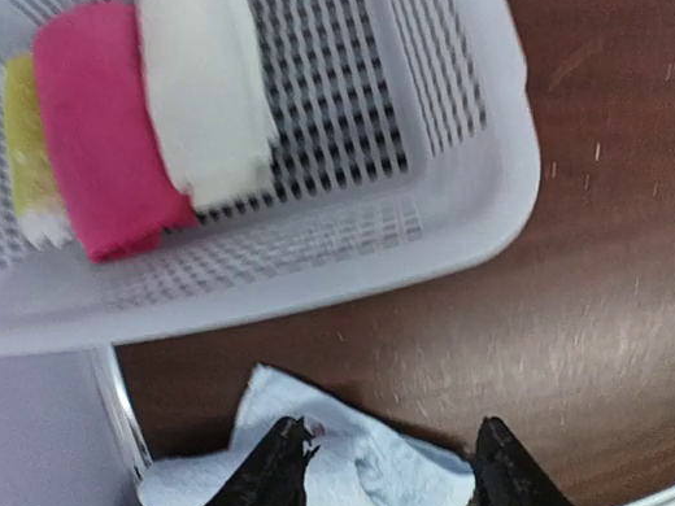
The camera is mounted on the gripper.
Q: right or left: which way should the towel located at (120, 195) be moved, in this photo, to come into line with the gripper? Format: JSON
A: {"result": "right"}
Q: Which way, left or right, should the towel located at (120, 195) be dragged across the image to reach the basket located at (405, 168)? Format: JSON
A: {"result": "right"}
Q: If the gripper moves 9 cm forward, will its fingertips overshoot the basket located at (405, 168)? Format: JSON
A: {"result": false}
